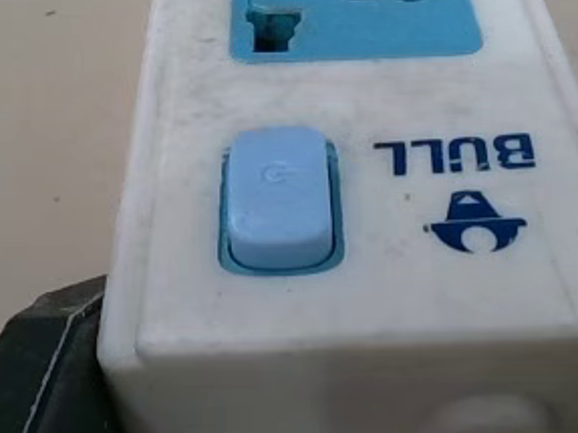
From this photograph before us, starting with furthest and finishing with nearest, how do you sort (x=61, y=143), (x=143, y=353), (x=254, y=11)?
(x=61, y=143) > (x=254, y=11) > (x=143, y=353)

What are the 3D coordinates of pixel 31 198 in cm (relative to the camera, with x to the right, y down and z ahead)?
(-4.3, -0.3, 13.4)

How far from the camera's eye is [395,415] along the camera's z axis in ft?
0.261

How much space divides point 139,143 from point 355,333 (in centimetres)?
3.4

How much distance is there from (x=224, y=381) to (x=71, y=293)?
0.021 metres

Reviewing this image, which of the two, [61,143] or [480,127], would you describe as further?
[61,143]

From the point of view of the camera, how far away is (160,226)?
8.0 cm

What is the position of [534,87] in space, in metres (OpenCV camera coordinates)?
(0.029, -0.015, 0.092)

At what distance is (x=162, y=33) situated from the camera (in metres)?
0.100

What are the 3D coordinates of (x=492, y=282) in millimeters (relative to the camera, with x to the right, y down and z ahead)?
(19, 6, 75)

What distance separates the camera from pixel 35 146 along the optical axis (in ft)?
0.470

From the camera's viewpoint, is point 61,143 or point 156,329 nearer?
point 156,329

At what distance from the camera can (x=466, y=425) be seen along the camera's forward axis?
8.0 centimetres

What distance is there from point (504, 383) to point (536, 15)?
50 millimetres

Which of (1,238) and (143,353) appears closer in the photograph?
(143,353)

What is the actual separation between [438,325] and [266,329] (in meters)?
0.016

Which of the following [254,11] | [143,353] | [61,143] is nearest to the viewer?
[143,353]

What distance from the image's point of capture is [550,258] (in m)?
0.077

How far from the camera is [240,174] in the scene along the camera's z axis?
8.1 cm

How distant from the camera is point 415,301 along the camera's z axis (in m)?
0.074

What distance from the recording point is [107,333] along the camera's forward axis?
7.4 centimetres

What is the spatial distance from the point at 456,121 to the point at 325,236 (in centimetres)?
2.3
